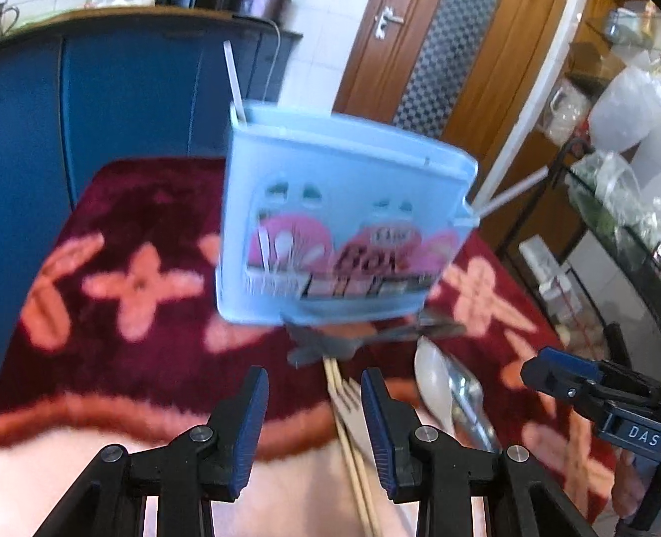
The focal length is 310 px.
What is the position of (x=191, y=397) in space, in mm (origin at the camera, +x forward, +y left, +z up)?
(157, 81, -74)

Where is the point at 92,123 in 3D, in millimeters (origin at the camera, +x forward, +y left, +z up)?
(439, 478, 313)

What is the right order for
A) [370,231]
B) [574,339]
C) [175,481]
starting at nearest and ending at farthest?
[175,481] < [370,231] < [574,339]

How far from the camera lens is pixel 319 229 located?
17.7cm

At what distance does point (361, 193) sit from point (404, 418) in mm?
121

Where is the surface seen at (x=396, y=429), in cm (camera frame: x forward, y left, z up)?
(7.9, -2.0, -4.6)

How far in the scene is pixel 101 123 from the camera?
466 millimetres

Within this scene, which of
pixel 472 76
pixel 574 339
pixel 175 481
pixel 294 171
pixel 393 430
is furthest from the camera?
pixel 472 76

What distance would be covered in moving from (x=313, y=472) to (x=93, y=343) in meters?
0.166

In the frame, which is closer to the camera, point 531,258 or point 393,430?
point 393,430

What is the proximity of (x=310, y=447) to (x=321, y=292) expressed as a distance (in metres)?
0.105

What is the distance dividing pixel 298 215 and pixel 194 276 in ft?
0.396

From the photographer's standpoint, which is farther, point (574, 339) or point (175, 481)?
point (574, 339)

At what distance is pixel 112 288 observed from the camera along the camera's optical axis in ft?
0.654

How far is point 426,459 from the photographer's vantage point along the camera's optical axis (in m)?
0.066

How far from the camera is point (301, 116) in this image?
18.8 centimetres

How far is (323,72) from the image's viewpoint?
4.306 feet

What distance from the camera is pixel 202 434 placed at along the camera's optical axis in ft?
0.230

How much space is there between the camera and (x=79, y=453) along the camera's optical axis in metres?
0.101

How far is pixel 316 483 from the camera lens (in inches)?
5.47

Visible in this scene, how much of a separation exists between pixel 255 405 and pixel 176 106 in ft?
2.913

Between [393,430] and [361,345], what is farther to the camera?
[361,345]

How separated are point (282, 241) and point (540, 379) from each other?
0.180 m
